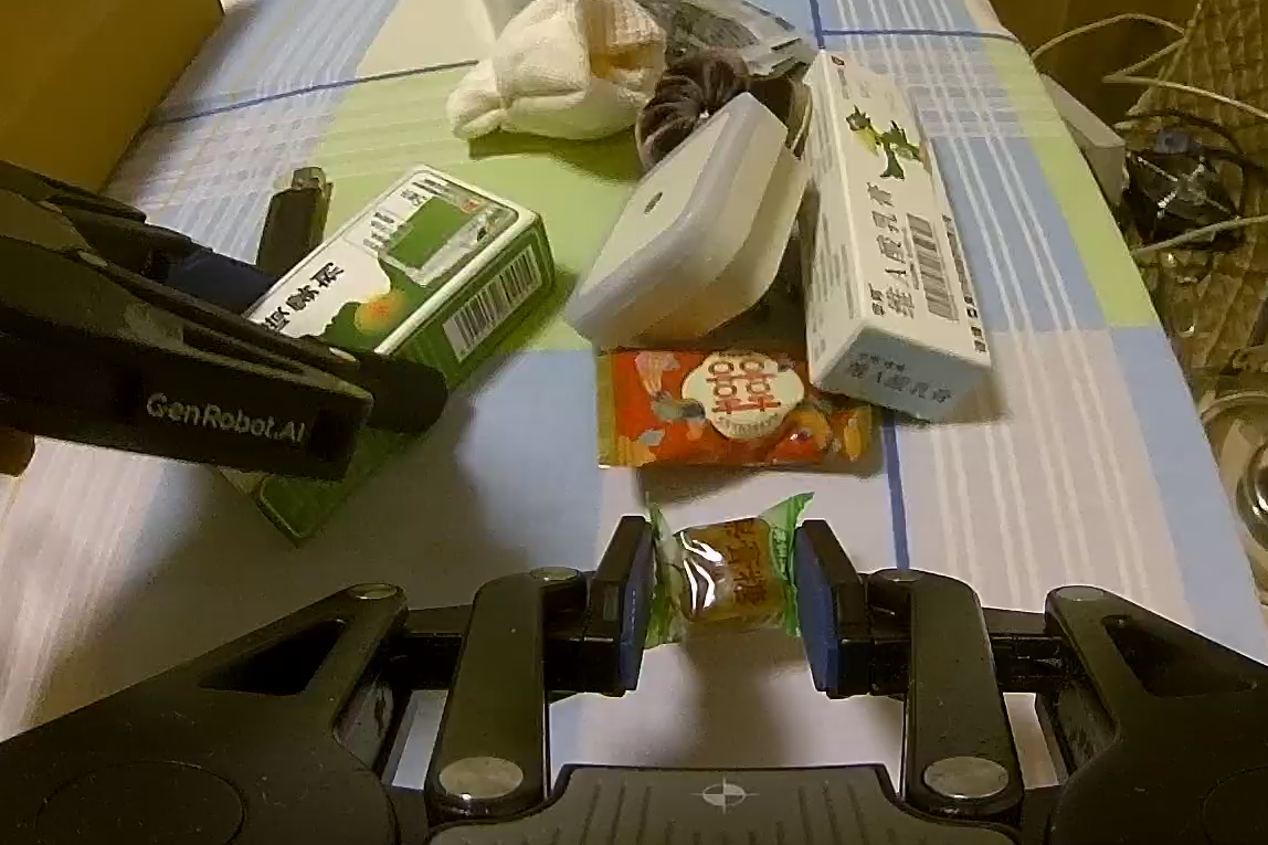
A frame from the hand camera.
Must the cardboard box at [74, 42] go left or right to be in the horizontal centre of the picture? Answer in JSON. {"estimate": "right"}
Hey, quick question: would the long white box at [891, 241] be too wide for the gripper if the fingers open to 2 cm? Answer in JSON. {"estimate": true}
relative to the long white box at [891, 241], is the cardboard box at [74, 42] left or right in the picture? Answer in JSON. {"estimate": "left"}
